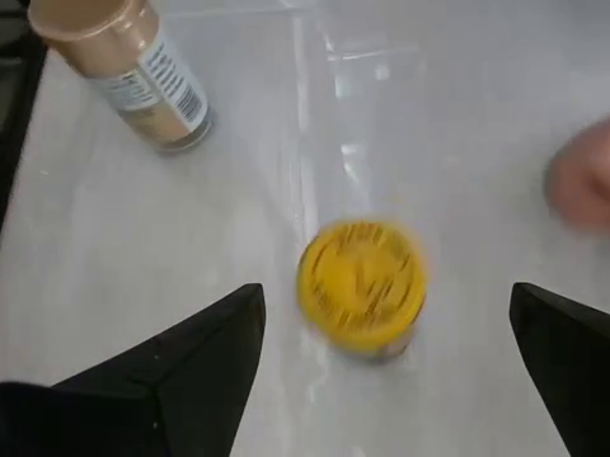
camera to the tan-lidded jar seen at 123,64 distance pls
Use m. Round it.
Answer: 0.23 m
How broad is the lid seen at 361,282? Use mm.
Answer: 46 mm
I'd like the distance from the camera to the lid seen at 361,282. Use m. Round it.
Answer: 0.15 m
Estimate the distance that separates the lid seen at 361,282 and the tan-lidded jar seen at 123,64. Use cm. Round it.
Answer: 19 cm
